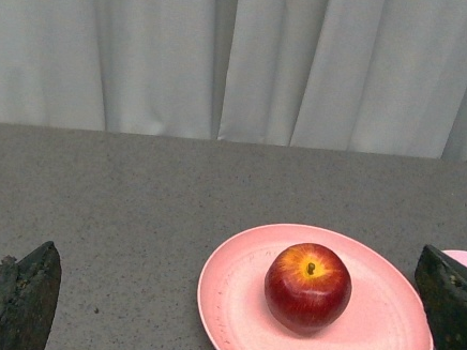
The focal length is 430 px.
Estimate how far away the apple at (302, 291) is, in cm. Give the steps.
Actual size ≈ 8.2 cm
Edge pixels: (276, 318), (338, 256)
Size in the image = √((338 − 276)² + (318 − 256)²) = 88 px
Depth = focal length × actual size / size in the image = 430 × 8.2 / 88 = 40.1 cm
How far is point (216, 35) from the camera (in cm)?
66.7
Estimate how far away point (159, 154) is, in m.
0.70
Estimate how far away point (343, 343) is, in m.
0.41
